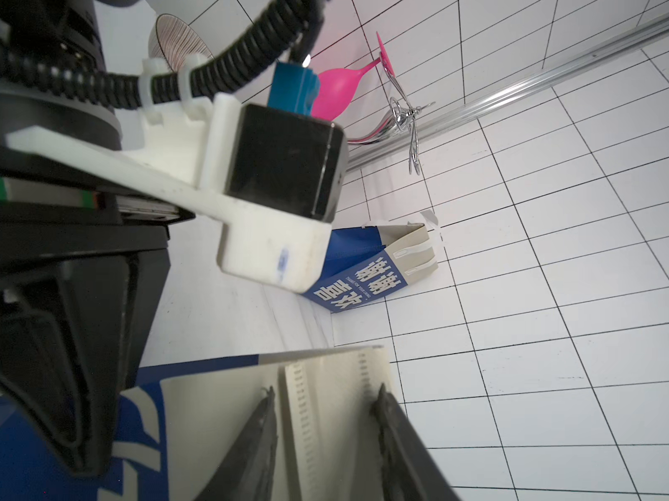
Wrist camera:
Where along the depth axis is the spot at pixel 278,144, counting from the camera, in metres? approx. 0.076 metres
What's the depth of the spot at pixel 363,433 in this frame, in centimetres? approx. 9.5 centimetres
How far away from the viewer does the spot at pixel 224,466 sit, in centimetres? approx. 6.3 centimetres
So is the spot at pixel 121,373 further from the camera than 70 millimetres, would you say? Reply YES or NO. YES
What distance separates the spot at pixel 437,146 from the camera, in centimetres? approx. 75.9 centimetres
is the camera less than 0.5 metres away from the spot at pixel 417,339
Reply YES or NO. NO
